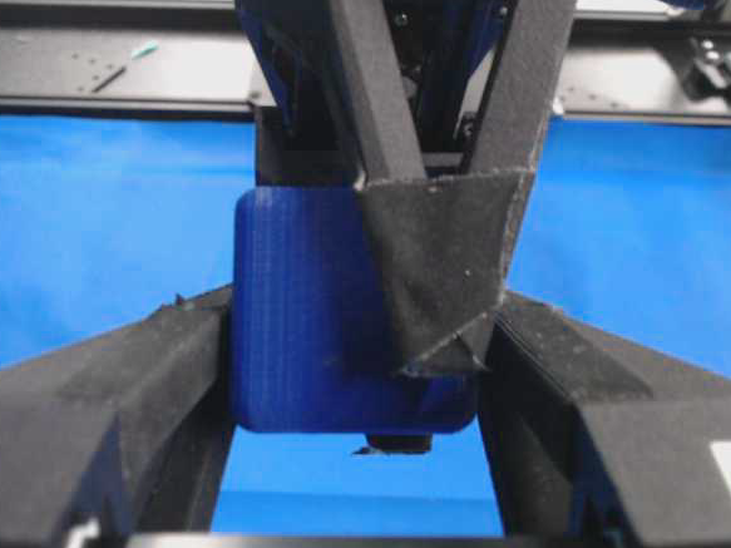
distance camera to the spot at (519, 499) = 0.13 meters
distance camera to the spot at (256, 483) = 0.44 meters
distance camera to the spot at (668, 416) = 0.09 meters
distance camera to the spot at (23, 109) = 0.64 meters
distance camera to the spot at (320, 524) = 0.42 meters
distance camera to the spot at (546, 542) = 0.08 meters
